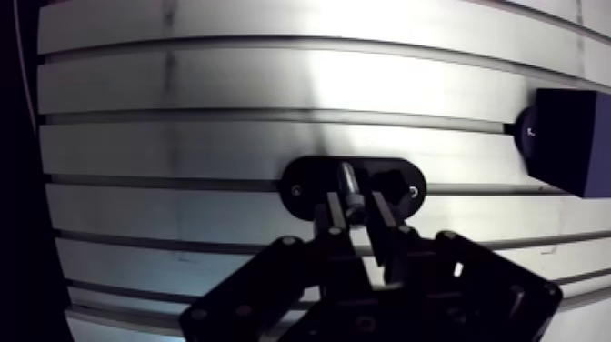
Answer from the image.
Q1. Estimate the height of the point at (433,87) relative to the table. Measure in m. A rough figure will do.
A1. 0.00 m.

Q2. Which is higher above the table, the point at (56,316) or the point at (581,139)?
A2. The point at (581,139).

